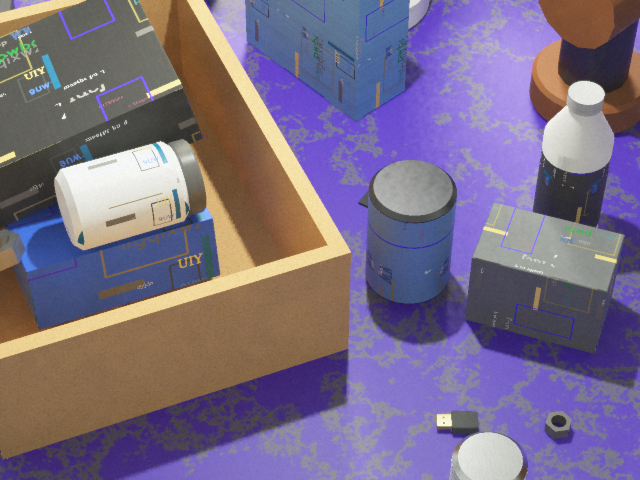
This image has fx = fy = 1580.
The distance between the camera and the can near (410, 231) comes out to 1.30 m.
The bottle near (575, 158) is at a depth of 1.33 m.
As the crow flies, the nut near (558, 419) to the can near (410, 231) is 0.19 m.
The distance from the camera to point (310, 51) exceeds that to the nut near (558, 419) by 0.25 m.
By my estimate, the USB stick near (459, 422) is 1.27 m from the camera.
